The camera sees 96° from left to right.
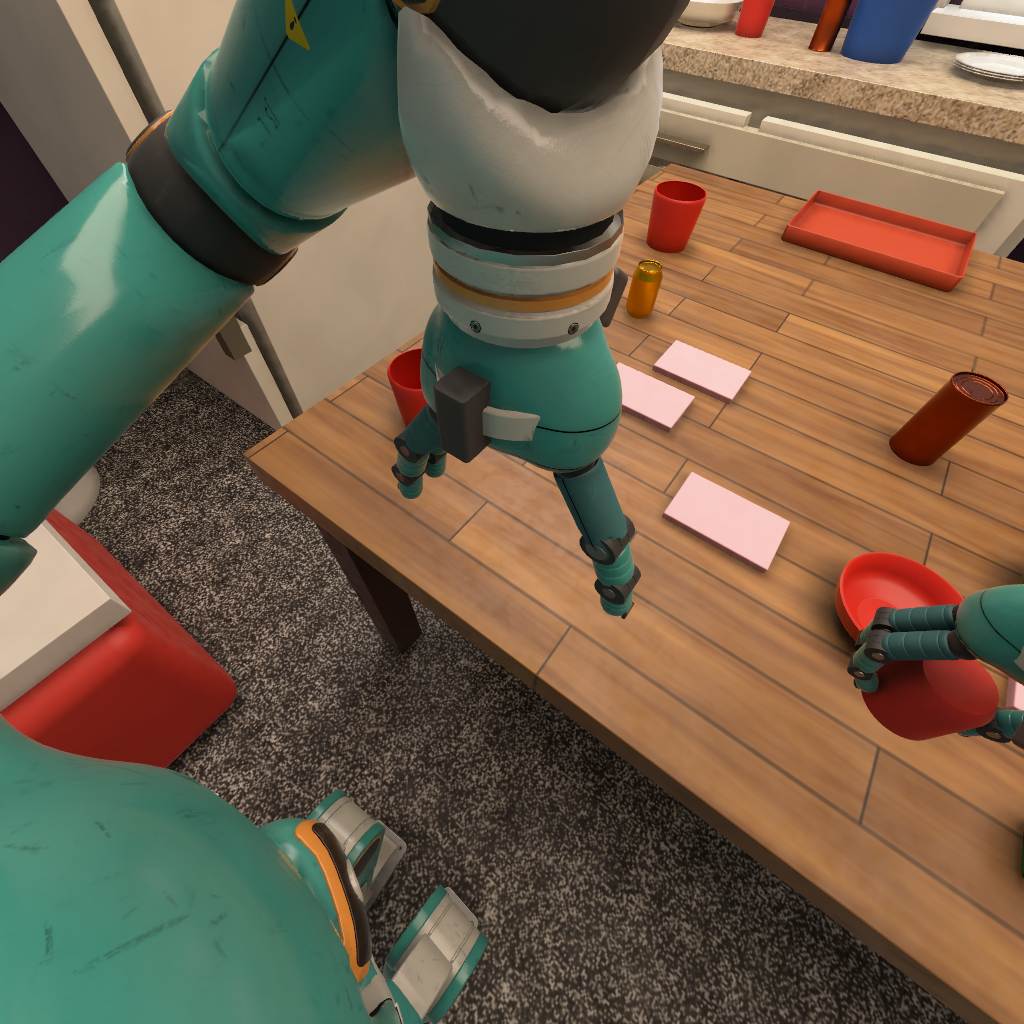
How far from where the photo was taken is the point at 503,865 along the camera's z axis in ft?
3.35

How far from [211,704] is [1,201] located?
1631 millimetres

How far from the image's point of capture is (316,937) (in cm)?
20.5

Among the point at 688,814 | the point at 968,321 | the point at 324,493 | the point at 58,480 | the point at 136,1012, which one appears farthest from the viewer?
the point at 688,814

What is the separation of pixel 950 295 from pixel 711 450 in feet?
2.49

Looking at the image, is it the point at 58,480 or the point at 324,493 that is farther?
the point at 324,493

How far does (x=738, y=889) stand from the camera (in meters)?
1.01

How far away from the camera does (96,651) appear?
0.81 metres

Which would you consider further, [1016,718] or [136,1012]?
[1016,718]

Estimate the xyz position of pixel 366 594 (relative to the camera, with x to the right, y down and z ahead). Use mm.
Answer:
(-310, 176, 982)

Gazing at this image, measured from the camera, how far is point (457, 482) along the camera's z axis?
641 millimetres

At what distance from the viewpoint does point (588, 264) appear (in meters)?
0.13

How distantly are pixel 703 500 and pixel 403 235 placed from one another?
148.2cm

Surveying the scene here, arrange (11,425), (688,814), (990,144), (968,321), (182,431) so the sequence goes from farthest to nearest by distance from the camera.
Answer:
(182,431)
(990,144)
(688,814)
(968,321)
(11,425)

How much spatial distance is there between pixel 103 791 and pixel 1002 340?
1.37m

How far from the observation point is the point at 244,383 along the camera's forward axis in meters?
1.54

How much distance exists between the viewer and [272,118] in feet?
0.52

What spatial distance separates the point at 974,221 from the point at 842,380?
3.566 feet

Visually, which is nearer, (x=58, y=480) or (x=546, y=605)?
(x=58, y=480)

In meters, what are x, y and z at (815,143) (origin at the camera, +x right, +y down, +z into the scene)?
(0.930, -1.129, 1.414)

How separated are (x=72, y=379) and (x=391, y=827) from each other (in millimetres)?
1134

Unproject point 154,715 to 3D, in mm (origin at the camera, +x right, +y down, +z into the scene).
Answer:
(-745, 424, 962)

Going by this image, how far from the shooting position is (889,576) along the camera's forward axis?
553 millimetres
